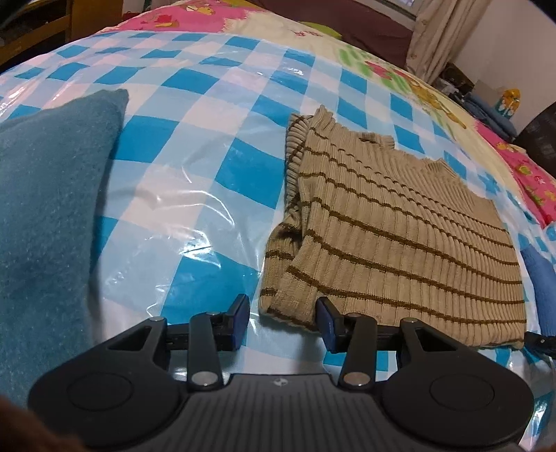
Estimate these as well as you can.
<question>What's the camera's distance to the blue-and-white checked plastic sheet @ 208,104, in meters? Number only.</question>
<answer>0.235</answer>
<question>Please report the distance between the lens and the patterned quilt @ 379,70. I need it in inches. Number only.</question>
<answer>25.7</answer>
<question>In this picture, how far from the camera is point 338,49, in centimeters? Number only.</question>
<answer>64.5</answer>
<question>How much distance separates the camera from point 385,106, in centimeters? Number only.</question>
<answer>41.0</answer>
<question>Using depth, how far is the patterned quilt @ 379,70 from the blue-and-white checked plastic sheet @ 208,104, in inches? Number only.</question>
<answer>27.6</answer>
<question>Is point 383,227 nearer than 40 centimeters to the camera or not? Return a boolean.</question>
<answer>True</answer>
